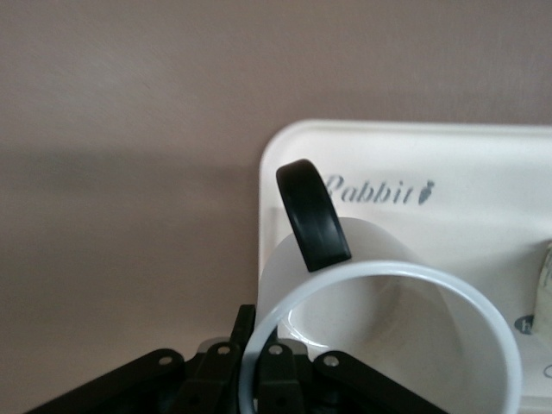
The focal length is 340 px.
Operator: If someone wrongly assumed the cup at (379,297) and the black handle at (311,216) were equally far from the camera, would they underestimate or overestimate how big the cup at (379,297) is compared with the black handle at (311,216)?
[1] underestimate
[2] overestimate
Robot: [1]
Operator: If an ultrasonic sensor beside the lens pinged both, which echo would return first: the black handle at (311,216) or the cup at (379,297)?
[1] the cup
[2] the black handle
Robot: [2]
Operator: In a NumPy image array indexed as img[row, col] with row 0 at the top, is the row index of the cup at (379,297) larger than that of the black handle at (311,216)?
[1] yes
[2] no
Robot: [1]
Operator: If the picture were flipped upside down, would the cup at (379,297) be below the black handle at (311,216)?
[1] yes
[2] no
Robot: [2]
